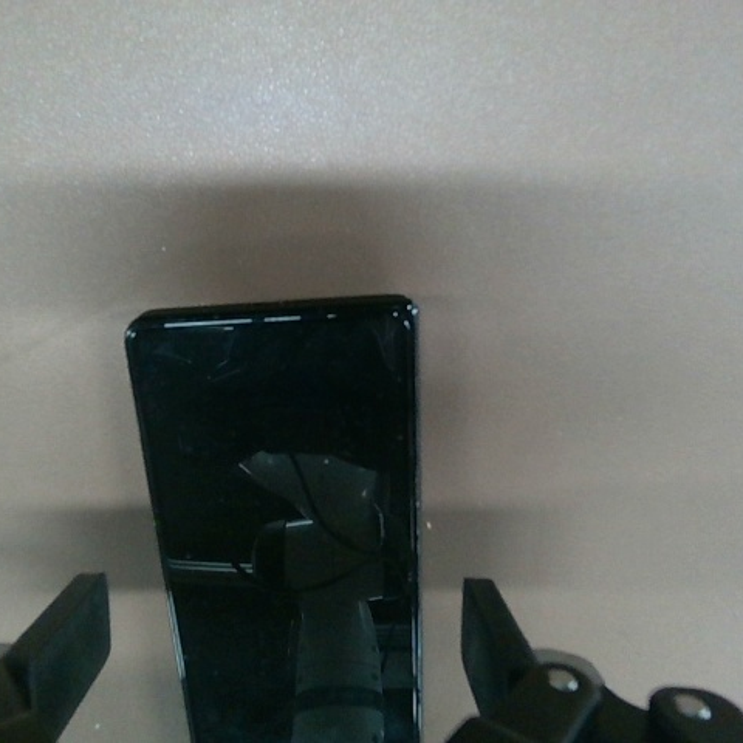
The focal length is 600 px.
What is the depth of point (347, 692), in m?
0.167
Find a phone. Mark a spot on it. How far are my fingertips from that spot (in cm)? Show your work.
Where the fingertips would meet: at (291, 592), depth ≈ 16.4 cm
Phone: at (276, 409), depth ≈ 14.5 cm
Forward = object depth − fingertip depth = 14.5 − 16.4 = -1.9 cm
Right of the fingertips ≈ -0.2 cm
Down from the fingertips ≈ -5.1 cm
Straight-line distance = √(forward² + right² + down²) = √((-1.9)² + (-0.2)² + (-5.1)²) = 5.4 cm
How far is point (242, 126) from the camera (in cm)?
13.7
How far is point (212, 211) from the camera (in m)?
0.143
